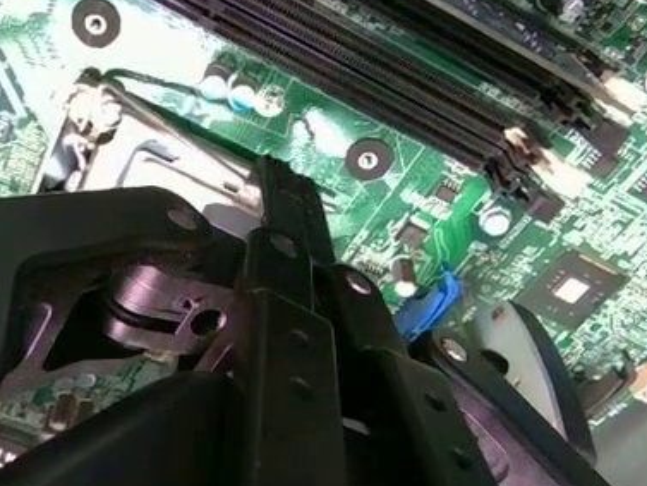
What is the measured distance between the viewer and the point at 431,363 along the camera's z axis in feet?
0.394

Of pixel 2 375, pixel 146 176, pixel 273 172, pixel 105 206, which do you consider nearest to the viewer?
pixel 2 375

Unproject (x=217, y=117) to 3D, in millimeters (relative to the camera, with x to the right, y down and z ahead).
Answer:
(-27, -32, 170)

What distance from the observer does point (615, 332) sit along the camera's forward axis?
212 mm

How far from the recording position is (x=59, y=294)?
92 millimetres

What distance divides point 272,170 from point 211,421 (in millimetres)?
80

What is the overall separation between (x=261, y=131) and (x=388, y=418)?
97mm

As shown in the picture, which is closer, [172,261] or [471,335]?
[172,261]

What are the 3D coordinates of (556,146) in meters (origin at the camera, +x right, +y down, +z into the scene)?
(0.057, -0.024, 0.177)

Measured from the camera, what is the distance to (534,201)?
0.165m

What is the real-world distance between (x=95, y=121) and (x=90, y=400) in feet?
0.354

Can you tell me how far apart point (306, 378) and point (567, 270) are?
0.132m

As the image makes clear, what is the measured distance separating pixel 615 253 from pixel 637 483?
0.315 feet

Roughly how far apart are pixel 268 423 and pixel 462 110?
0.111 m

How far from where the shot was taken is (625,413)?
23.1 cm

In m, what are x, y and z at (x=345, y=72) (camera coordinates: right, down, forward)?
(0.005, -0.040, 0.160)

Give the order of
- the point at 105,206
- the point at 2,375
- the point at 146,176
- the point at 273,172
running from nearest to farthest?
the point at 2,375, the point at 105,206, the point at 273,172, the point at 146,176

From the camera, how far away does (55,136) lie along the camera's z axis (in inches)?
6.66

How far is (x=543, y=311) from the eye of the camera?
20.6cm

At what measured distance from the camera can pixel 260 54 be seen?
0.512 feet

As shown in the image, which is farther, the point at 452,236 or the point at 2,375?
the point at 452,236

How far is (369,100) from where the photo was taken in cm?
16.4
